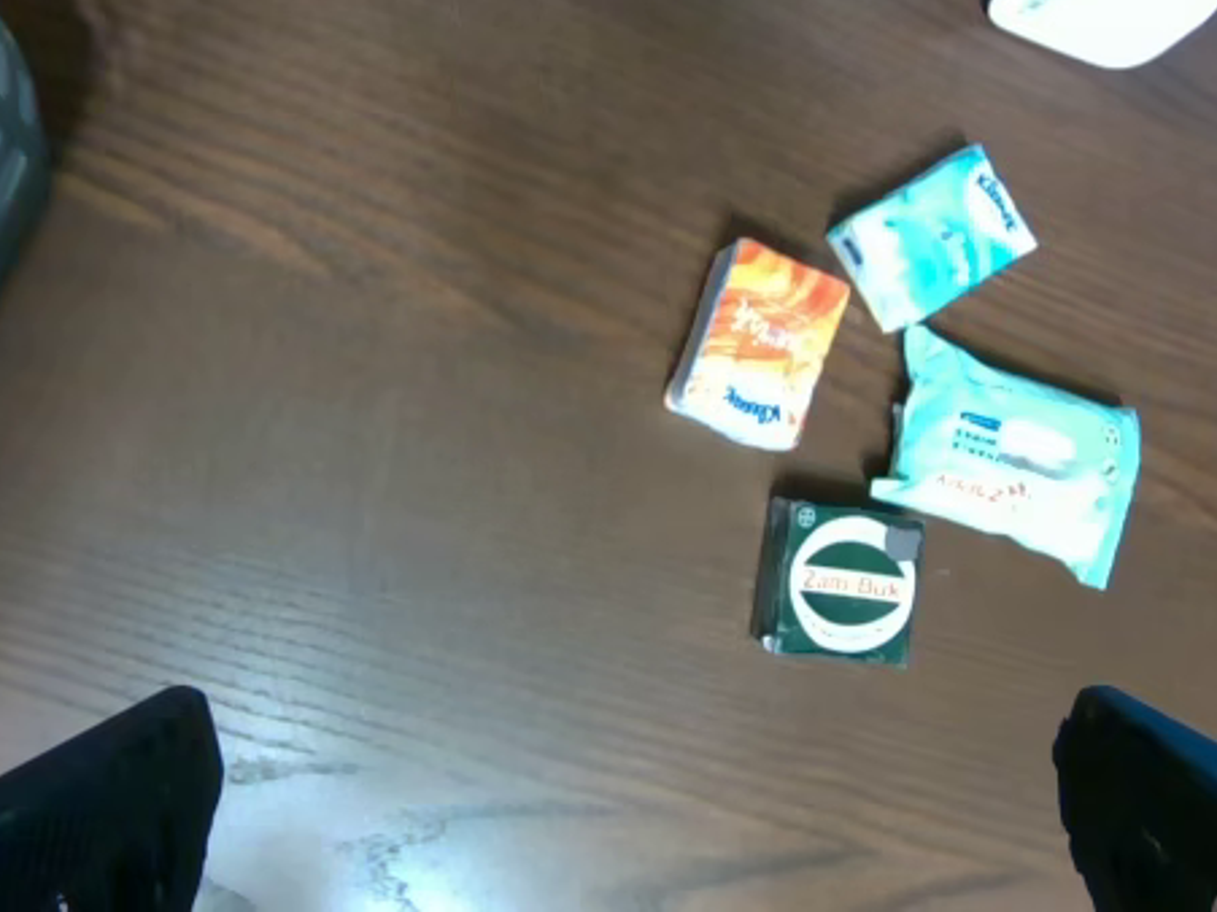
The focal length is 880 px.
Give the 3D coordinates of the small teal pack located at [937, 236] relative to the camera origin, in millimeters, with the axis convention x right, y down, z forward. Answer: (129, -81, 368)
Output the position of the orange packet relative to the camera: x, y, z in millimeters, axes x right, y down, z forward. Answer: (56, -46, 351)
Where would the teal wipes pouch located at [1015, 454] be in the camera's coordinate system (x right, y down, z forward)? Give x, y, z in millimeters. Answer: (163, 11, 369)
